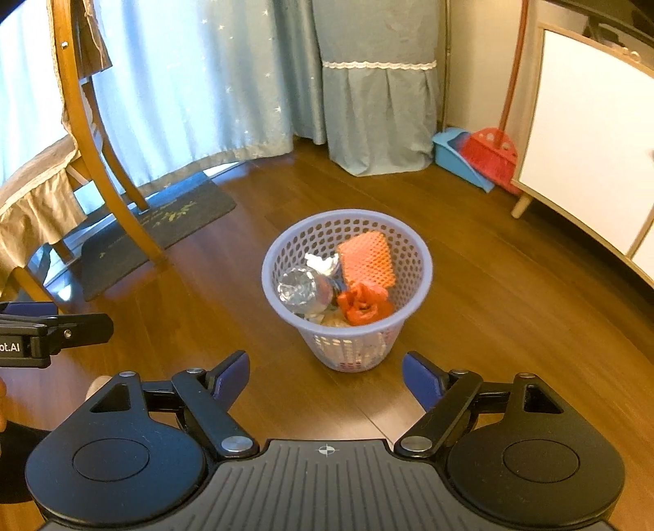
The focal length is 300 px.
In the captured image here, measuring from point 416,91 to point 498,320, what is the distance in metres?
0.70

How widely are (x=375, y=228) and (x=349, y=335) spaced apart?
222 mm

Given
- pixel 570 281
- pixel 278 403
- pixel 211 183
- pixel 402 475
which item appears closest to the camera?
pixel 402 475

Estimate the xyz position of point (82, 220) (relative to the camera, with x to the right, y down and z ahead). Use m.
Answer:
(-0.565, -0.153, 0.566)

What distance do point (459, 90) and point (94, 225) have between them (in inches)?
59.94

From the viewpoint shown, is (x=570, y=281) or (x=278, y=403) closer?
(x=278, y=403)

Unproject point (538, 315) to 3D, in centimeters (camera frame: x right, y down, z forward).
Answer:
(49.7, 7.0, 57.5)

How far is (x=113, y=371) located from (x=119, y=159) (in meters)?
0.73

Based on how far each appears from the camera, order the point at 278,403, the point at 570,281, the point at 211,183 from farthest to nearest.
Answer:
the point at 211,183
the point at 570,281
the point at 278,403

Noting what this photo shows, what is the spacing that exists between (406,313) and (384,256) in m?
0.15

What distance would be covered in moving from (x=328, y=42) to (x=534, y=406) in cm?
101.1

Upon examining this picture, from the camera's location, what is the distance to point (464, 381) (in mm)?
87

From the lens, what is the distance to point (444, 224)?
79.0cm

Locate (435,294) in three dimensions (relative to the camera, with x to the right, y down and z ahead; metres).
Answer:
(0.254, 0.020, 0.649)

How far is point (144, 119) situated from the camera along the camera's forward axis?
821mm

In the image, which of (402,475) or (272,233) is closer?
(402,475)

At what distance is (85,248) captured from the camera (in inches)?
37.62

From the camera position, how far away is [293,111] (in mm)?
1091

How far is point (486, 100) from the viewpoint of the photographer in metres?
0.85

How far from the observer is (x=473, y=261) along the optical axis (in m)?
0.69

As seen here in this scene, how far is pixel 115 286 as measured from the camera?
0.79 meters

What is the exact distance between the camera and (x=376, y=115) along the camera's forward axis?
849 mm
